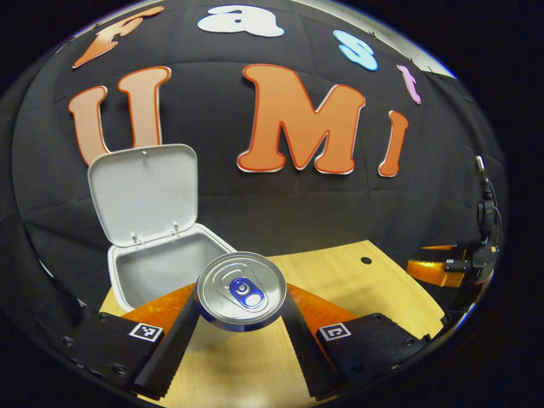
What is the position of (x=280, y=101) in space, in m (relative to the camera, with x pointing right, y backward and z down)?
(0.030, -0.345, -0.258)

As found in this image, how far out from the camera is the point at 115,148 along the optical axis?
284mm

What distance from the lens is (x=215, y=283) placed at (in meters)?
0.106

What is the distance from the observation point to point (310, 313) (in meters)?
0.094

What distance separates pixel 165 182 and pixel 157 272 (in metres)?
0.227

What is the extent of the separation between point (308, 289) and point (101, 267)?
0.724 metres

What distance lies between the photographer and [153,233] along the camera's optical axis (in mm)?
300

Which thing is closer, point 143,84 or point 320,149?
point 143,84

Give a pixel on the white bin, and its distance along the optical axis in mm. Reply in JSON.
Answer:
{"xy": [158, 272], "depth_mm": 314}

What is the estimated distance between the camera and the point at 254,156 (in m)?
0.404

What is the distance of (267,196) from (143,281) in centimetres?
39.1

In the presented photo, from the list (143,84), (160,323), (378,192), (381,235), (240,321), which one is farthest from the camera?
(381,235)

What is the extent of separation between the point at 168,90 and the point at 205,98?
0.088 meters

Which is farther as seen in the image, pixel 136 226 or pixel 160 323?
pixel 136 226

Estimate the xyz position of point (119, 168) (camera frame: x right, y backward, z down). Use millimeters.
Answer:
(-230, -201, -66)

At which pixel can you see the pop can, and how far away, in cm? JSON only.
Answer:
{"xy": [240, 290], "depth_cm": 10.6}

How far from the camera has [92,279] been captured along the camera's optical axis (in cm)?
38.0

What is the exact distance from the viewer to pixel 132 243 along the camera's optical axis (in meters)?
0.264

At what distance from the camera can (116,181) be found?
0.675ft
